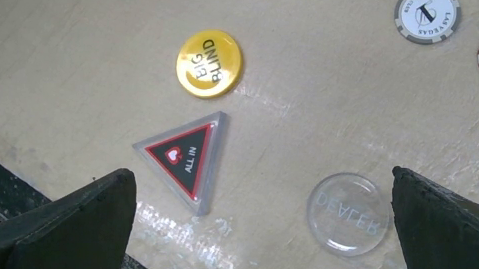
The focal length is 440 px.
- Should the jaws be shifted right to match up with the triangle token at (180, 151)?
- Nope
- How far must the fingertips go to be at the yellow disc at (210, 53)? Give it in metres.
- 0.179 metres
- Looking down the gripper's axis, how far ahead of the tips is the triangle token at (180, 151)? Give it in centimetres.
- 10.0 centimetres
